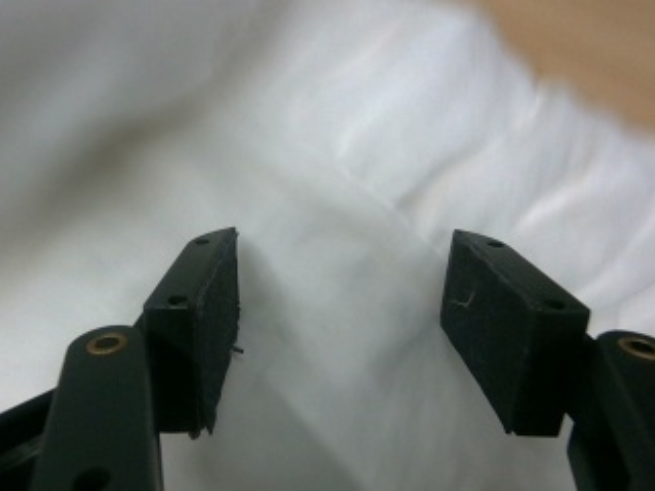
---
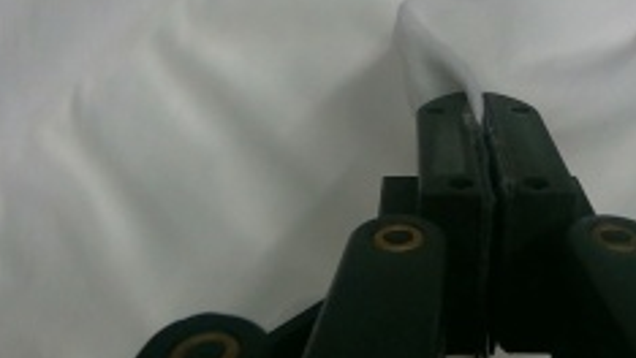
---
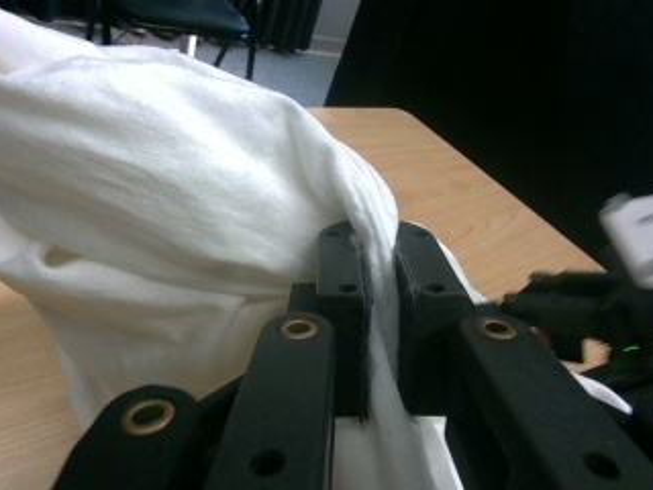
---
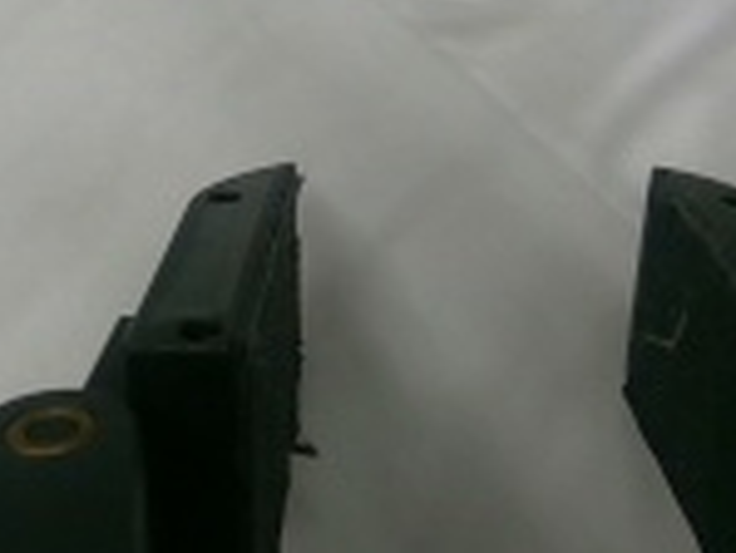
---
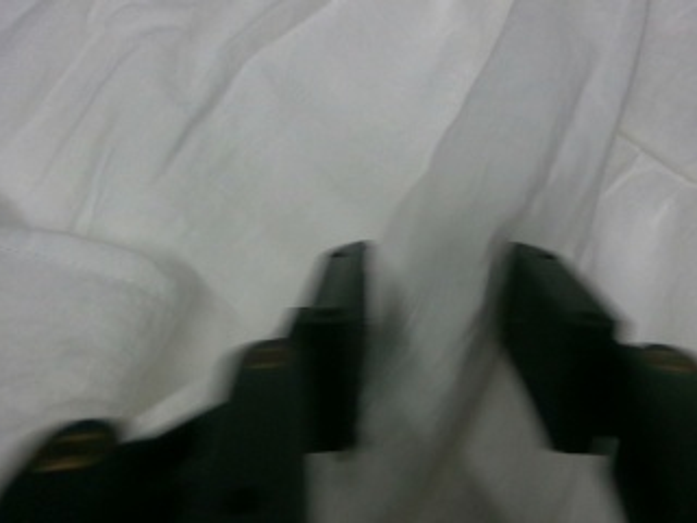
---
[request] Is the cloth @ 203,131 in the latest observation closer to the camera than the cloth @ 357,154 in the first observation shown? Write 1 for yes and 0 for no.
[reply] 1
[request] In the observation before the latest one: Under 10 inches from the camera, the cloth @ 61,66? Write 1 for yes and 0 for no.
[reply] 1
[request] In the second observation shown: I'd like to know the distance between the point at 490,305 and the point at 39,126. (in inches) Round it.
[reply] Roughly 6 inches.
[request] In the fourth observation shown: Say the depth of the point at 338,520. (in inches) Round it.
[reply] Roughly 6 inches.
